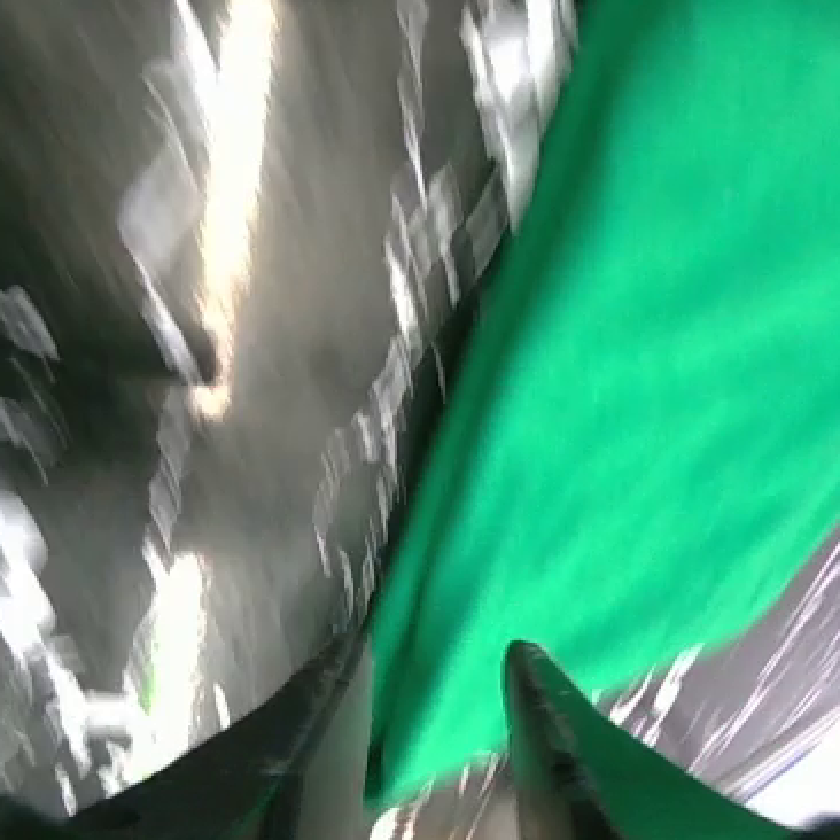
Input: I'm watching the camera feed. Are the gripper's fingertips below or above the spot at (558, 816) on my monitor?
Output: The gripper's fingertips appear above the spot at (558, 816) in the 2D image.
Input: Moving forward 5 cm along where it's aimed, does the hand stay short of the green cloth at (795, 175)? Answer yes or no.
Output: Yes
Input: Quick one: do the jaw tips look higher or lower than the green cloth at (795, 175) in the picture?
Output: In the picture, the jaw tips appear lower than the green cloth at (795, 175).
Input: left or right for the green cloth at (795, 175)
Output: Looks like right.
